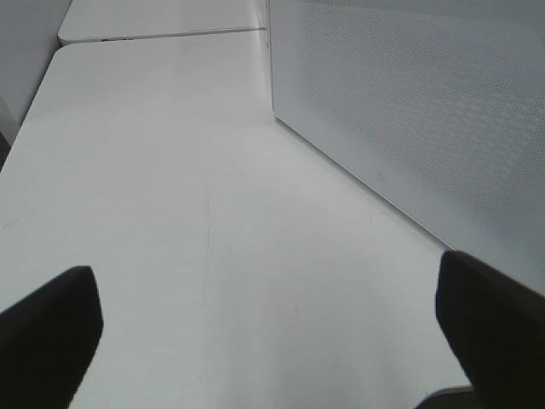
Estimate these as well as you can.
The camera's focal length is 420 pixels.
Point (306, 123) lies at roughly 50.5 centimeters from the camera.
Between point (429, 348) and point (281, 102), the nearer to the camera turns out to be point (429, 348).
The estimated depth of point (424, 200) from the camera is 40.3 centimeters.
